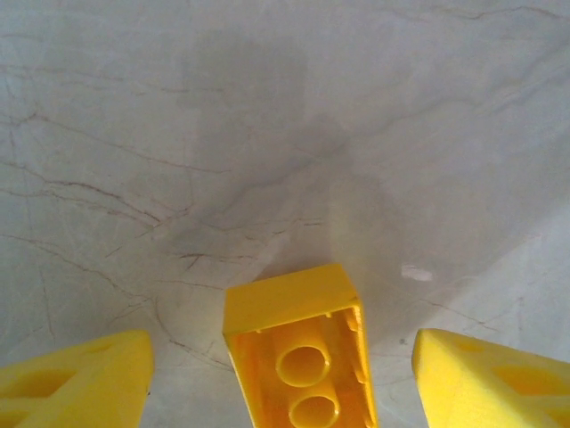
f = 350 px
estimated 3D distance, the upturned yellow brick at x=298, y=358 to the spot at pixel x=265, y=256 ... 2.8cm
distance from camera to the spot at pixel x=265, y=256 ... 9.7cm
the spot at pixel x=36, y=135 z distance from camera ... 8.1cm
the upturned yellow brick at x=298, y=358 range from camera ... 8.5cm
